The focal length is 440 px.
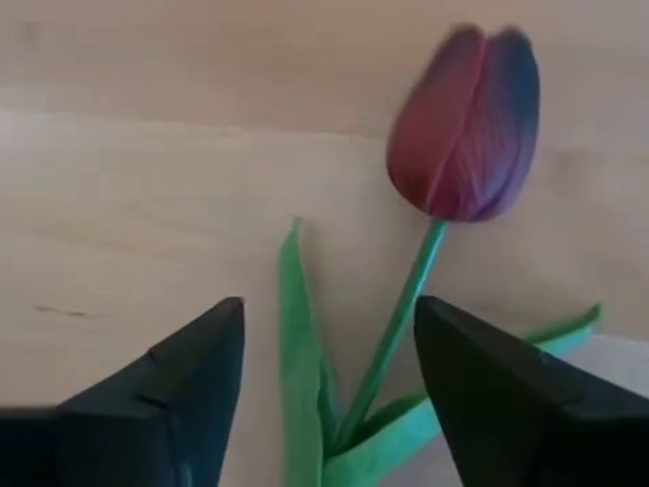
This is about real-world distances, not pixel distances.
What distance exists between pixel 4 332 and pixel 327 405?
138 millimetres

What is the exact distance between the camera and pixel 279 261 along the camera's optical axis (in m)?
0.142

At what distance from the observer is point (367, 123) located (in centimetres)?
13.3

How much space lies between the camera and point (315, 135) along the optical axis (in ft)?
0.449

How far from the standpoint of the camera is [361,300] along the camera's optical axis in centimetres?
13.7

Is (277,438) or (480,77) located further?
(277,438)

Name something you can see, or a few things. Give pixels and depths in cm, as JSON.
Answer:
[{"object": "dark maroon tulip", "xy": [463, 123], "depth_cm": 10.7}]

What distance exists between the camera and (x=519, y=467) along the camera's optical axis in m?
0.073

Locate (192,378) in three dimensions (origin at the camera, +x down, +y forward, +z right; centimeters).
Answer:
(2.0, 6.4, -2.0)

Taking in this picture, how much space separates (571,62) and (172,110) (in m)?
0.121

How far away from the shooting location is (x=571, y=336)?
4.82 inches

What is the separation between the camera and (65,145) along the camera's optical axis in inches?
6.23

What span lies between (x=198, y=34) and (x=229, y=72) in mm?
18

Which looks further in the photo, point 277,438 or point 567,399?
point 277,438

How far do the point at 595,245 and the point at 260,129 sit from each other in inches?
4.02

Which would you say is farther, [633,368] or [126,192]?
[126,192]

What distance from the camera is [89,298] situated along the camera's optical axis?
16.0 centimetres

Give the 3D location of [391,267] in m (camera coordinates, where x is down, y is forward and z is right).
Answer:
(0.007, 0.134, 0.020)
